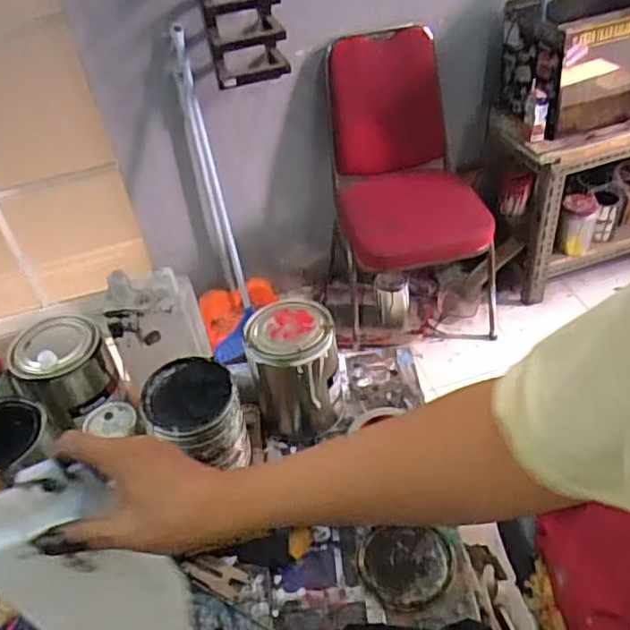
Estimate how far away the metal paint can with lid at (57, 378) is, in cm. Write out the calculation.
Edge pixels: (33, 324), (96, 406)
Actual size ≈ 12.5 cm
Apparent size = √((96 - 33)² + (406 - 324)²) = 103 px
Focal length ≈ 640 px
Distance = focal length × actual size / apparent size = 640 × 12.5 / 103 = 77.7 cm
